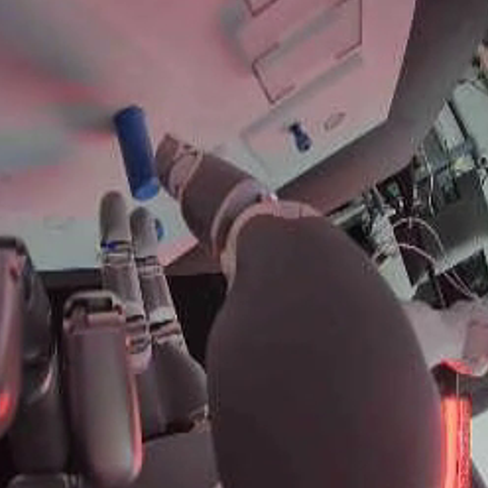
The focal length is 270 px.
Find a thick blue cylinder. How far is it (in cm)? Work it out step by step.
Pixel: (130, 122)
Opposite edges: (127, 109), (147, 199)
Apparent span = √((147 − 127)² + (199 − 109)²) = 92 px
Physical span ≈ 4.1 cm
Distance from the camera = focal length × physical span / apparent span = 270 × 4.1 / 92 = 12.0 cm
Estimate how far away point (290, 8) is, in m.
0.10
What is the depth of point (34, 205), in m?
0.16
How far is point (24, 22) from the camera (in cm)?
6.6
